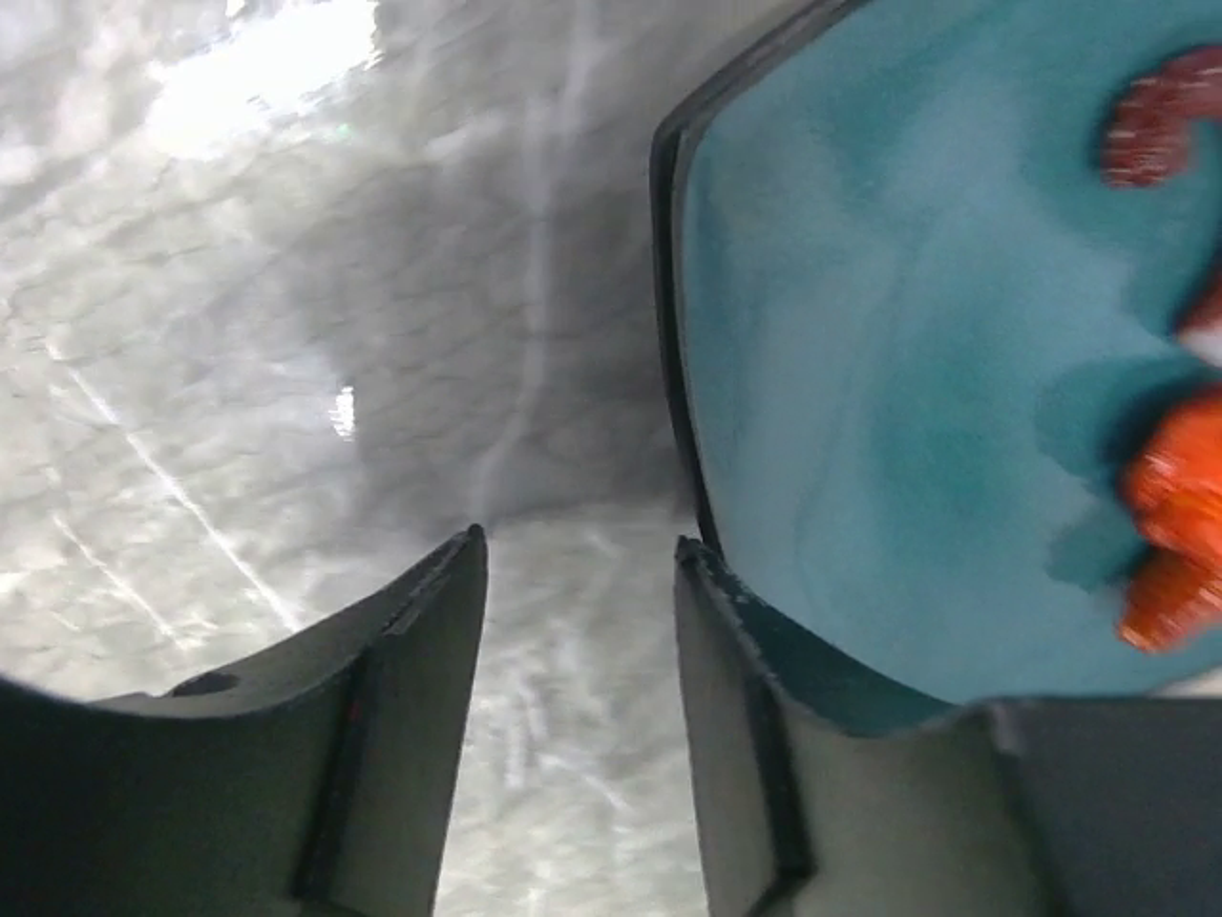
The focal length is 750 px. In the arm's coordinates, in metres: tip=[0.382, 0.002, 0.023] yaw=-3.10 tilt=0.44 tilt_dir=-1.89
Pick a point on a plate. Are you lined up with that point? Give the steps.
Plate: pixel (879, 383)
Going straight down, the gripper lands at: (572, 523)
Error right in the picture: about 0.060 m
Error up in the picture: about 0.031 m
Picture right, in the arm's axes = (cos(yaw), sin(yaw)) = (cos(-3.10), sin(-3.10)) = (-0.999, -0.042)
Picture up, in the arm's axes = (-sin(yaw), cos(yaw)) = (0.042, -0.999)
Move = error right * picture right + error up * picture up = 0.060 * (-0.999, -0.042) + 0.031 * (0.042, -0.999) = (-0.059, -0.033) m
Target = tip + move = (0.382, 0.002) + (-0.059, -0.033) = (0.323, -0.031) m
Distance to move = sqrt((-0.059)^2 + (-0.033)^2) = 0.068 m
Lined up (within 0.02 m)? 0.068 >= 0.02, so no
